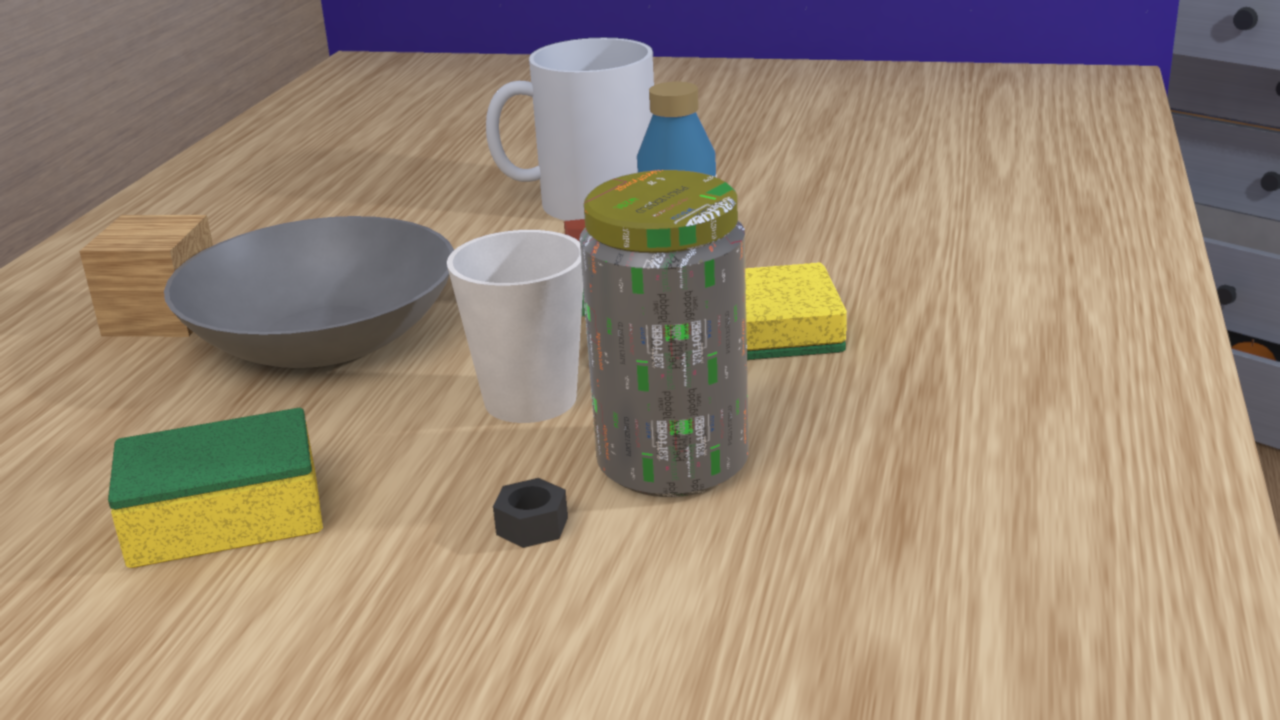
distance camera the bowl near column 311, row 289
Reply in plain English.

I'd estimate 93.5 cm.

Which is further into the scene, the nut near column 530, row 512 or the mug near column 580, row 118? Reply in plain English.

The mug sits farther back.

How much distance separates the camera from the jar near column 666, row 330? Reply in plain English.

About 65.8 cm from the camera.

Is the point at column 432, row 373 less than 200 cm out from the lens? True or false?

true

